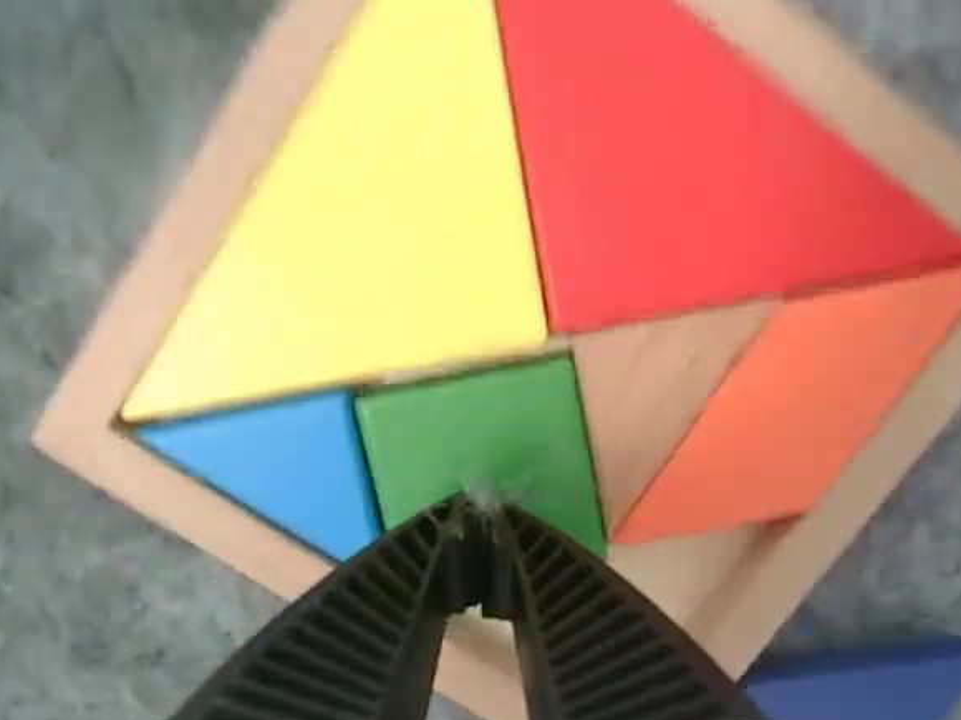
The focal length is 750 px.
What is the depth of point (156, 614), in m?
0.138
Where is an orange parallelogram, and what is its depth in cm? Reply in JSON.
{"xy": [804, 399], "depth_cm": 12.2}
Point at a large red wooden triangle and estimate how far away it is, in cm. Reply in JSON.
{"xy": [688, 149], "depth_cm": 11.4}
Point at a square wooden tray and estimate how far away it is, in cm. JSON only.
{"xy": [188, 249], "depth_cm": 11.7}
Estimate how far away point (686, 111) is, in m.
0.113
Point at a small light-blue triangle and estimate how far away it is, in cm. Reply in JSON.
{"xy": [265, 465], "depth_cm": 12.3}
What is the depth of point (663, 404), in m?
0.122
